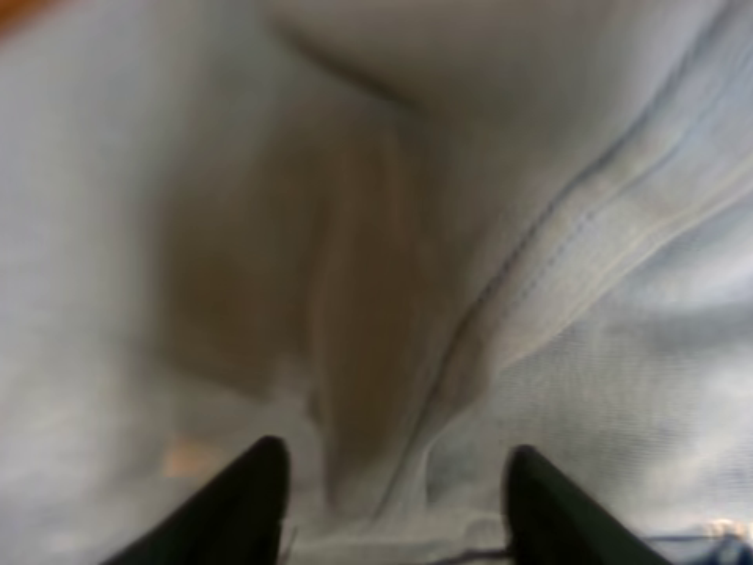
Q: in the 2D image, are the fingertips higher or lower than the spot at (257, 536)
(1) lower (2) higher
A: 2
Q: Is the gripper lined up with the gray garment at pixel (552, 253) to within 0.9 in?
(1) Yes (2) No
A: 2
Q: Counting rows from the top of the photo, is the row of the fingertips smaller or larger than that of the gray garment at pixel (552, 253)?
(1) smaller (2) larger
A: 2
